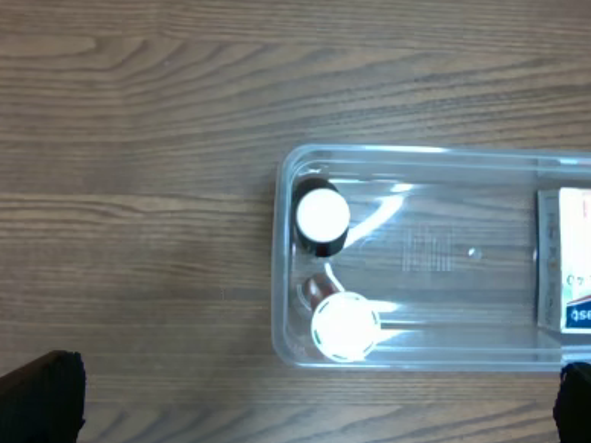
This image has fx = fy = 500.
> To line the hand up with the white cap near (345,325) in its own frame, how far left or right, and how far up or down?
1.3cm to the right; 8.7cm down
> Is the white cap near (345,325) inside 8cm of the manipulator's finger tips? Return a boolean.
false
